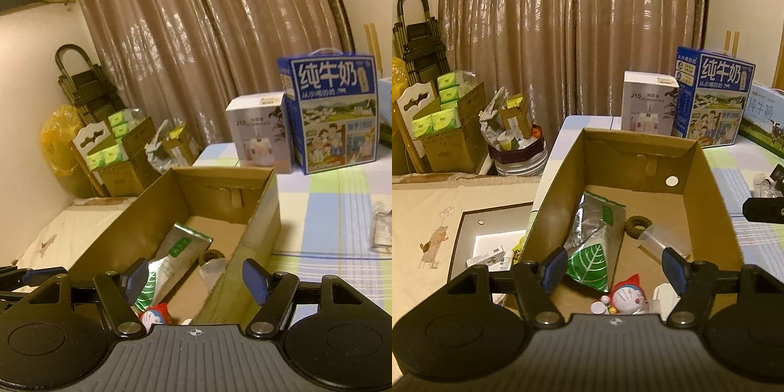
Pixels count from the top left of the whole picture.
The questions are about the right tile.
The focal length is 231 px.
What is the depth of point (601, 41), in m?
1.237
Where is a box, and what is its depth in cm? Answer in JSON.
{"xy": [711, 198], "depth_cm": 30.6}
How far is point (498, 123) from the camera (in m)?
0.990
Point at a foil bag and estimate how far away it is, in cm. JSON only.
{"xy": [595, 238], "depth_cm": 32.5}
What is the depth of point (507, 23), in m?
1.077
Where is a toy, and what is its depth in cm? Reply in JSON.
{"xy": [628, 298], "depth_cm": 25.4}
